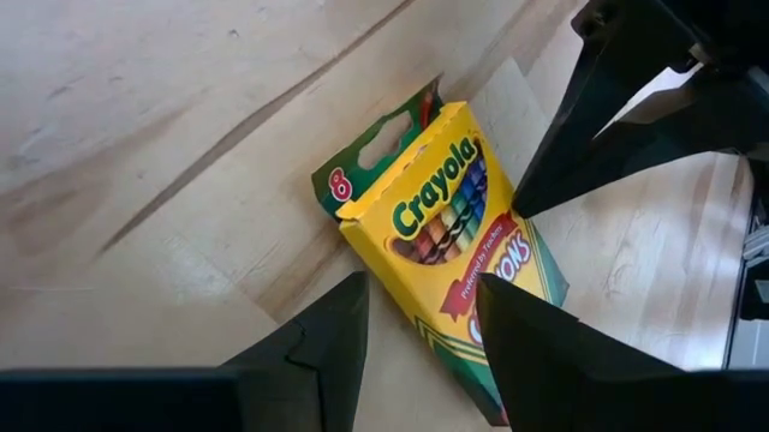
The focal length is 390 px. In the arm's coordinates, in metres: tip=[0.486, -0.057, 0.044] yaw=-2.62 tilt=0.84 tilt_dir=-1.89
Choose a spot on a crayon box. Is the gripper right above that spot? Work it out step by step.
Crayon box: pixel (434, 229)
Going straight down, the gripper lands at: (401, 287)
Offset right in the image ≈ 0.013 m
Offset up in the image ≈ 0.019 m
Image right, in the arm's axes = (cos(yaw), sin(yaw)) = (cos(-2.62), sin(-2.62)) = (-0.867, -0.498)
Image up, in the arm's axes = (-sin(yaw), cos(yaw)) = (0.498, -0.867)
Move = offset right · image right + offset up · image up = 0.013 · (-0.867, -0.498) + 0.019 · (0.498, -0.867) = (-0.002, -0.023) m
Target = tip + move = (0.486, -0.057) + (-0.002, -0.023) = (0.484, -0.080) m
Length of the move = √((-0.002)² + (-0.023)²) = 0.023 m
Lined up (within 0.02 m)? 0.023 ≥ 0.02, so no
